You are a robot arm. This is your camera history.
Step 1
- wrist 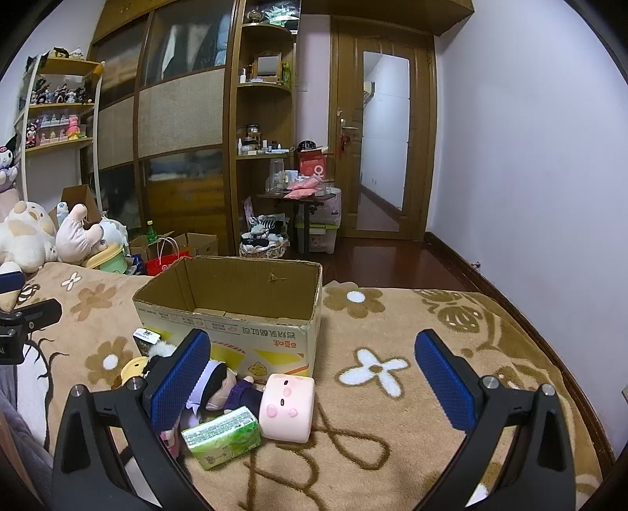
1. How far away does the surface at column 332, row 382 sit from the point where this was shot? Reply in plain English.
Seen from the camera, the surface at column 332, row 382 lies at a depth of 28.7 cm.
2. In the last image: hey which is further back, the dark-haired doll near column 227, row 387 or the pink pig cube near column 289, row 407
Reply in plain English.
Ranking the dark-haired doll near column 227, row 387 and the pink pig cube near column 289, row 407 by depth, the farther comes out as the dark-haired doll.
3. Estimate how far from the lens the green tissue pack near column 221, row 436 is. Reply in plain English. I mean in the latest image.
The depth of the green tissue pack near column 221, row 436 is 16.5 cm.
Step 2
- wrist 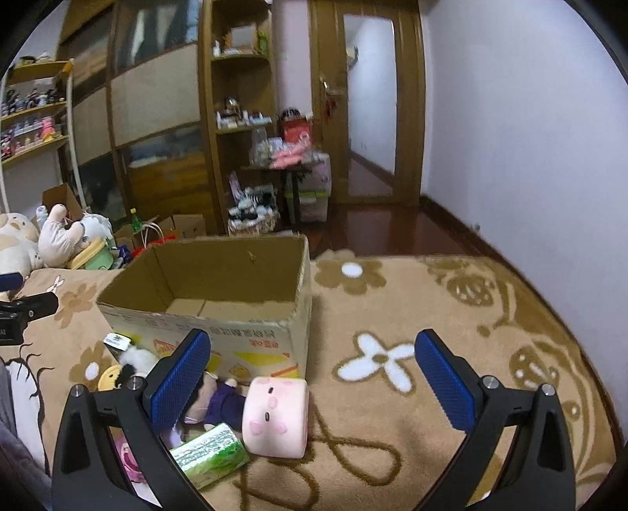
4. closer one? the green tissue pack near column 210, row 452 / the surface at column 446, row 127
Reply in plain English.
Out of the green tissue pack near column 210, row 452 and the surface at column 446, row 127, closest to the camera is the green tissue pack near column 210, row 452.
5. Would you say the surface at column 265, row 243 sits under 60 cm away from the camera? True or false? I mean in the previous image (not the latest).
false
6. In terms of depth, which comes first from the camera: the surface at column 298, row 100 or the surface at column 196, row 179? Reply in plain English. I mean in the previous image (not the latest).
Out of the surface at column 298, row 100 and the surface at column 196, row 179, closest to the camera is the surface at column 196, row 179.
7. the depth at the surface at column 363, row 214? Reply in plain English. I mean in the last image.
The depth of the surface at column 363, row 214 is 182.8 cm.
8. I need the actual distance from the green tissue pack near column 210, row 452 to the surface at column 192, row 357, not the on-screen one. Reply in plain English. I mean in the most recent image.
Going straight from the green tissue pack near column 210, row 452 to the surface at column 192, row 357 covers 12.3 cm.
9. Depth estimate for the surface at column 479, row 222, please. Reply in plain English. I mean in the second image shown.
The surface at column 479, row 222 is at a depth of 125.8 cm.
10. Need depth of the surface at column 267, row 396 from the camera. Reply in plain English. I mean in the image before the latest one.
The camera is separated from the surface at column 267, row 396 by 21.5 cm.
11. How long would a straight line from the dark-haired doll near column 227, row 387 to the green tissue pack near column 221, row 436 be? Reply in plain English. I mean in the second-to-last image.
Measured in 3D, the distance from the dark-haired doll near column 227, row 387 to the green tissue pack near column 221, row 436 is 7.8 cm.
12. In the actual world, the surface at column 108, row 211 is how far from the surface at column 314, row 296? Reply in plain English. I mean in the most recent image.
The surface at column 108, row 211 and the surface at column 314, row 296 sit about 187.7 cm from each other.
